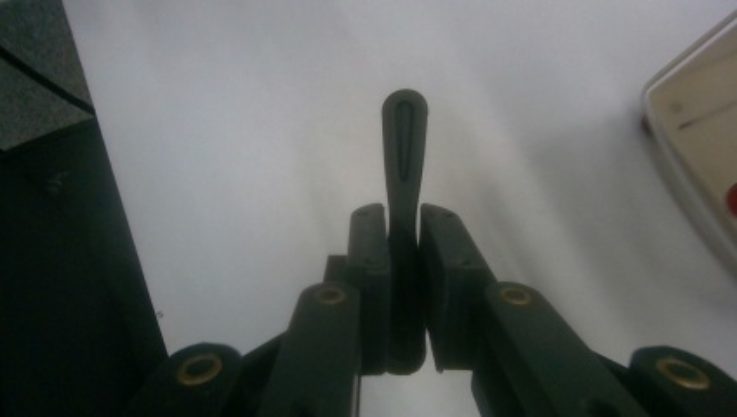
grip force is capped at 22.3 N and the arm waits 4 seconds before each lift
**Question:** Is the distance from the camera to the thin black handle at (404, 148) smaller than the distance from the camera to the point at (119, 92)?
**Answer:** yes

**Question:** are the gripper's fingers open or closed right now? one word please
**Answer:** closed

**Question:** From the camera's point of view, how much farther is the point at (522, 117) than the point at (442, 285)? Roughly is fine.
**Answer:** 13 cm

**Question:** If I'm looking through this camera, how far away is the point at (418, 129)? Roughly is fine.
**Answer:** 9 cm

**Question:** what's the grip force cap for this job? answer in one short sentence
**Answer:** the grip force is capped at 22.3 N.

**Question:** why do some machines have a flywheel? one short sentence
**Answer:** a flywheel stores spinning energy to keep the machine's speed steady.

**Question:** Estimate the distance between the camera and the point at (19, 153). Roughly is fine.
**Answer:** 31 cm

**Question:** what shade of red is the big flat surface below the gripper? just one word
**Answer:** white

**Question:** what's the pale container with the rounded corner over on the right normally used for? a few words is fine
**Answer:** holding or storing things

